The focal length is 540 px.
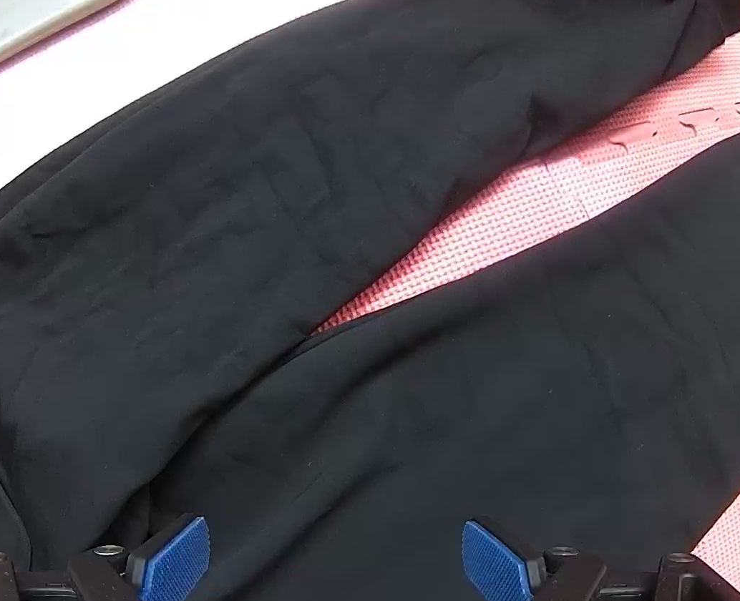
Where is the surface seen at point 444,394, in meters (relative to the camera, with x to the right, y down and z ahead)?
(0.039, 0.048, 0.280)

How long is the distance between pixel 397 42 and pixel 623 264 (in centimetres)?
18.5

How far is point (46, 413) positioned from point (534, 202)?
298mm

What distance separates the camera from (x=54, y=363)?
24.7 cm

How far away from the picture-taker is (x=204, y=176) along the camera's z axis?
0.891 ft

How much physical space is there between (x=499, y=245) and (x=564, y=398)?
94 mm

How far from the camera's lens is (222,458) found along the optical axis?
0.258 metres

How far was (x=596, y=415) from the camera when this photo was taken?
0.926 ft

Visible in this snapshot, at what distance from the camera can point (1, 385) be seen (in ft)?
0.791

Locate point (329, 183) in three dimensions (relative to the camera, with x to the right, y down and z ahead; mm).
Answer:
(-20, -62, 282)

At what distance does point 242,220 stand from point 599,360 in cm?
20.8

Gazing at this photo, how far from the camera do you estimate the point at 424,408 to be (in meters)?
0.277

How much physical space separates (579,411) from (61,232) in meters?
0.299

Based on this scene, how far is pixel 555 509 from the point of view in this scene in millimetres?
269

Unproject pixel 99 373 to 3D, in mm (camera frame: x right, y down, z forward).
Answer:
(-135, 33, 249)

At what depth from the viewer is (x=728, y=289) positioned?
0.309 meters

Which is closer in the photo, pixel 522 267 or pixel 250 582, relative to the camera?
pixel 250 582

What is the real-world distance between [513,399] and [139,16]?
1.119 ft

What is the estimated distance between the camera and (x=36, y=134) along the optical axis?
0.974 feet
